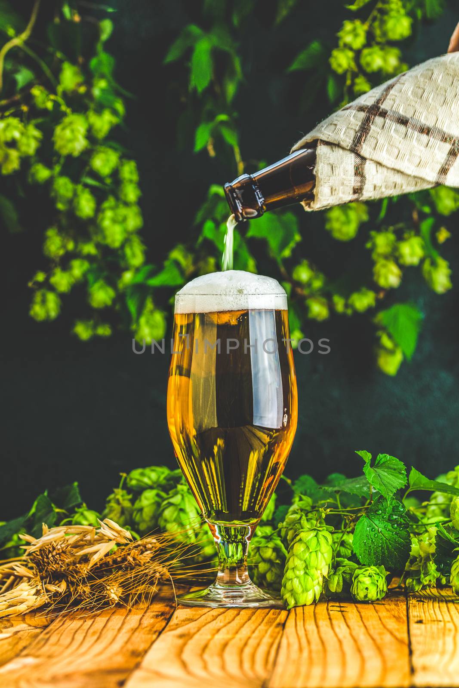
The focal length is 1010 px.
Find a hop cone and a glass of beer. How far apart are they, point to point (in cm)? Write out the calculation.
Hop cone: pixel (306, 567), depth ≈ 57.2 cm
Glass of beer: pixel (230, 416), depth ≈ 58.0 cm
Difference across the image ≈ 9.5 cm
Depth difference = 58.0 - 57.2 = 0.8 cm
Straight-line distance = sqrt(difference across the image^2 + depth difference^2) = sqrt(9.5^2 + 0.8^2) = 9.5 cm
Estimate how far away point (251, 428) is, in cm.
58.3
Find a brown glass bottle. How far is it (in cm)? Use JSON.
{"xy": [273, 185], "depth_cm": 60.6}
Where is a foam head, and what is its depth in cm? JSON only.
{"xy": [230, 293], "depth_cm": 59.3}
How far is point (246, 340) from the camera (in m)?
0.587
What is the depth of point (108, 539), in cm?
62.4
